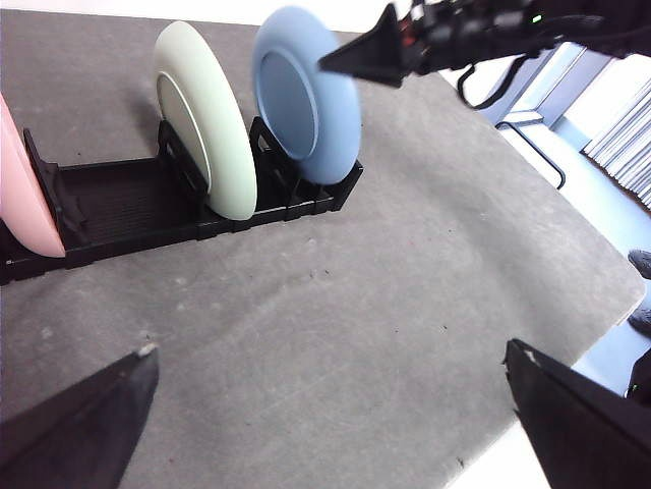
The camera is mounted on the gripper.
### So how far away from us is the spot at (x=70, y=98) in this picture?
Maybe 57.3 centimetres.

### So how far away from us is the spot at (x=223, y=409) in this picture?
Maybe 40.7 centimetres.

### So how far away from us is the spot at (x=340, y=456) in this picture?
Maybe 42.1 centimetres.

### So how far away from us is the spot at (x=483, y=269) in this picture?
Maybe 69.1 centimetres.

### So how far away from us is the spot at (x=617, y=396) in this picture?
Maybe 9.0 centimetres.

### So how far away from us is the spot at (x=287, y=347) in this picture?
Maybe 47.0 centimetres.

